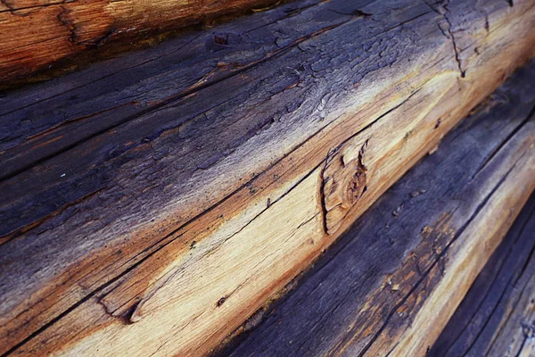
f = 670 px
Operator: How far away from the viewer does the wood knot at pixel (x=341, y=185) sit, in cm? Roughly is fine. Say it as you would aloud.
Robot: fifty-six centimetres
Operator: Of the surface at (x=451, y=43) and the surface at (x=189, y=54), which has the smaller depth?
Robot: the surface at (x=189, y=54)
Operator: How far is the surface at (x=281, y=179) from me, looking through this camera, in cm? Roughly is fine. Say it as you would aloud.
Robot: fifty-one centimetres
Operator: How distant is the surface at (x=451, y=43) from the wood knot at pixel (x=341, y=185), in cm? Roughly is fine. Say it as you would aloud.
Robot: twenty-one centimetres
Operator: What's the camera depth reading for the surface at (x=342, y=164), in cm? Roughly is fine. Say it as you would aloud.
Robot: fifty-five centimetres
